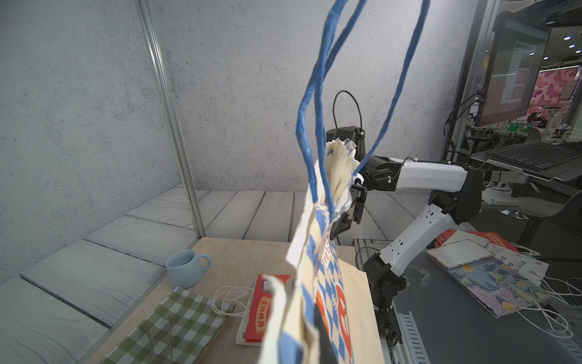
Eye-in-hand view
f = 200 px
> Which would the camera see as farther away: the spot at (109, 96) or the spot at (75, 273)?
Of the spot at (109, 96) and the spot at (75, 273), the one sitting further away is the spot at (109, 96).
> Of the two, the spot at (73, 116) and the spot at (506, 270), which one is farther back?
Seen from the camera, of the spot at (73, 116) and the spot at (506, 270) the further one is the spot at (506, 270).
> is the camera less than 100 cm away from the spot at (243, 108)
yes
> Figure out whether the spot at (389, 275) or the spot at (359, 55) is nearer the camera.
Comparing how far the spot at (359, 55) and the spot at (389, 275) are from the camera, the nearer is the spot at (389, 275).
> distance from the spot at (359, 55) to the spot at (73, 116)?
A string stretched from the spot at (359, 55) to the spot at (73, 116) would measure 78.7 cm.
